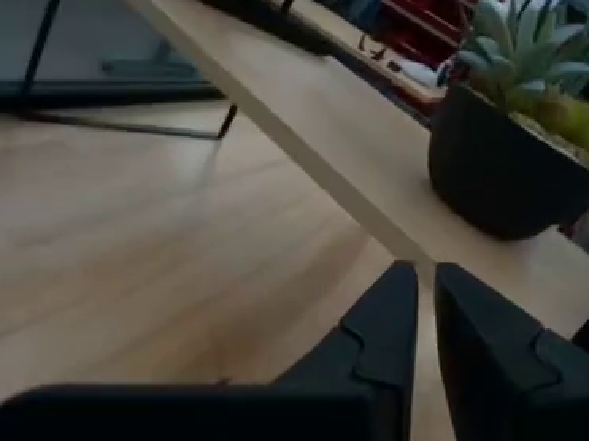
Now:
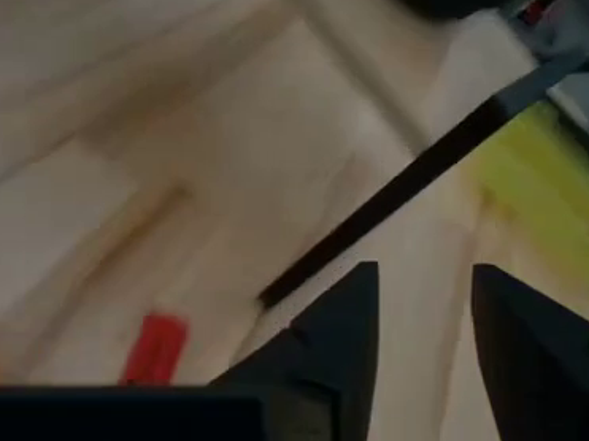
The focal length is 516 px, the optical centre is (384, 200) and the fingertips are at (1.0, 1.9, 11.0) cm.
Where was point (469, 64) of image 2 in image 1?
[551, 279]
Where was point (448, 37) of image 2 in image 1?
[525, 255]
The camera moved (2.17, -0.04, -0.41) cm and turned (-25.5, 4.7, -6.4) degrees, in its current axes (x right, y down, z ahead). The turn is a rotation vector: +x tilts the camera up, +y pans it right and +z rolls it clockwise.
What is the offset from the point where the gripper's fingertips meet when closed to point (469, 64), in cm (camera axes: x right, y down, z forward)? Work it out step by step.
Match in image 1: (551, 279)
Lens distortion: small
Without the rotation = (551, 279) rotated by (25.5, -4.7, 6.4) degrees = (512, 62)
Disparity in x = 512 − 469 = 43 px
Pixels from centre = 512 − 384 = 128 px
Depth = (focal length × move right − pixels from centre × move ahead) ÷ disparity = (516 × 2.17 − 128 × (-0.41)) ÷ 43 = (1119.72 − (-52.48)) ÷ 43 = 1172.2 ÷ 43 = 27.3 cm
Right of the camera = (x − centre x) × depth ÷ focal length = (469 − 384) × 27.3 ÷ 516 = 4.5 cm
Down from the camera = (y − centre y) × depth ÷ focal length = (64 − 200) × 27.3 ÷ 516 = -7.2 cm
From the fingertips = (right, down, depth) − fingertips = (4.5, -7.2, 27.3) − (1.0, 1.9, 11.0) = (3.5, -9.1, 16.3) cm
Would closing now pinch that exact spot? no
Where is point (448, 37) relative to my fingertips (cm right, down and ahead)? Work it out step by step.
Match in image 1: (525, 255)
Lens distortion: small
Without the rotation = (525, 255) rotated by (25.5, -4.7, 6.4) degrees = (491, 34)
Disparity in x = 491 − 448 = 43 px
Pixels from centre = 491 − 384 = 107 px
Depth = (focal length × move right − pixels from centre × move ahead) ÷ disparity = (516 × 2.17 − 107 × (-0.41)) ÷ 43 = (1119.72 − (-43.87)) ÷ 43 = 1163.59 ÷ 43 = 27.1 cm
Right of the camera = (x − centre x) × depth ÷ focal length = (448 − 384) × 27.1 ÷ 516 = 3.4 cm
Down from the camera = (y − centre y) × depth ÷ focal length = (37 − 200) × 27.1 ÷ 516 = -8.6 cm
From the fingertips = (right, down, depth) − fingertips = (3.4, -8.6, 27.1) − (1.0, 1.9, 11.0) = (2.4, -10.5, 16.1) cm
Would closing now pinch that exact spot? no
